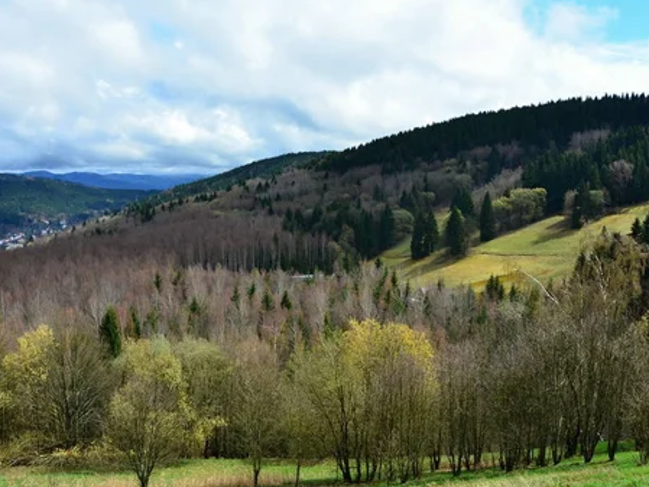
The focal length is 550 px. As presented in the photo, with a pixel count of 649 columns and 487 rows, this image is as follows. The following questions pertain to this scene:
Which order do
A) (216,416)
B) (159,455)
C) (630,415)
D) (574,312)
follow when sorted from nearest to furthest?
1. (630,415)
2. (159,455)
3. (574,312)
4. (216,416)

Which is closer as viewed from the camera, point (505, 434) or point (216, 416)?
point (505, 434)

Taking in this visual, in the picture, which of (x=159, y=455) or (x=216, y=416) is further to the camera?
(x=216, y=416)

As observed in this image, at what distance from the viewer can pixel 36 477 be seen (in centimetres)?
4419

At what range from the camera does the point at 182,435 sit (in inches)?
1830

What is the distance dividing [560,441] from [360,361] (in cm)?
1625

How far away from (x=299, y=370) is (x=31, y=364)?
105 ft

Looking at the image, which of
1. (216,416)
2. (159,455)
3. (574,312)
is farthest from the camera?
(216,416)

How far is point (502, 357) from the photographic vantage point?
1670 inches

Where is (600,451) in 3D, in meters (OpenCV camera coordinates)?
(22.31, 16.83, 43.90)

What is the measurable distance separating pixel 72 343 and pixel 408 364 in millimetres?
39798

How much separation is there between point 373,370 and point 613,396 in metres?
17.8

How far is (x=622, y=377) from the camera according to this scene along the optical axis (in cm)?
3536

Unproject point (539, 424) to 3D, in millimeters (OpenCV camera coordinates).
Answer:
(14715, 12341, 37298)

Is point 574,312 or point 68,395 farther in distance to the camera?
point 68,395

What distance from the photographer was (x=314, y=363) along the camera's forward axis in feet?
143

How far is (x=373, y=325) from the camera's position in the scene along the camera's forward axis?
184ft

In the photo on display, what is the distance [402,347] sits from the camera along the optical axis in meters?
50.0

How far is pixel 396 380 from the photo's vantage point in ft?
129

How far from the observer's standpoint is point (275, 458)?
5626cm

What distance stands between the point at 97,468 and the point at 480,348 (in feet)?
118

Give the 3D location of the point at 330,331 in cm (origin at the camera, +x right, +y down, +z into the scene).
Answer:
(87, 1175, 7414)

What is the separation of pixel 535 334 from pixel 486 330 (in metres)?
40.1
